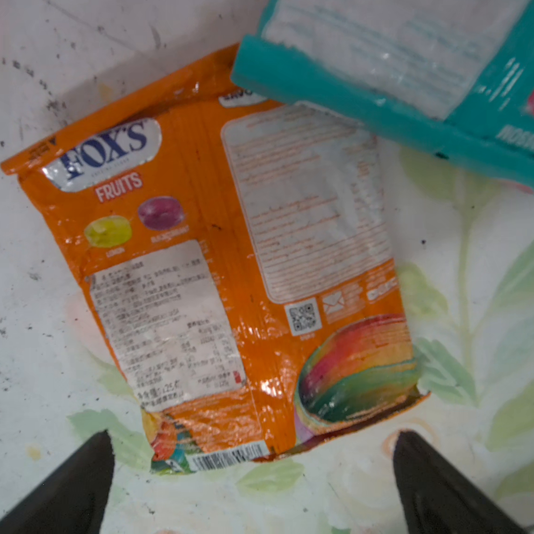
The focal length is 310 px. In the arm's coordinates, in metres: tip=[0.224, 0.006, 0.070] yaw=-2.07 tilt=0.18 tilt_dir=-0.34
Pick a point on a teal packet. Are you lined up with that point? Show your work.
Teal packet: pixel (475, 67)
Going straight down, the gripper lands at: (258, 382)
Error right in the image ~ 0.056 m
Error up in the image ~ 0.100 m
Image right, in the arm's axes = (cos(yaw), sin(yaw)) = (cos(-2.07), sin(-2.07)) = (-0.479, -0.878)
Image up, in the arm's axes = (-sin(yaw), cos(yaw)) = (0.878, -0.479)
Move = error right * image right + error up * image up = 0.056 * (-0.479, -0.878) + 0.100 * (0.878, -0.479) = (0.061, -0.097) m
Target = tip + move = (0.224, 0.006) + (0.061, -0.097) = (0.285, -0.091) m
Length of the move = sqrt(0.061**2 + (-0.097)**2) = 0.115 m
Lined up (within 0.02 m)? 0.115 >= 0.02, so no
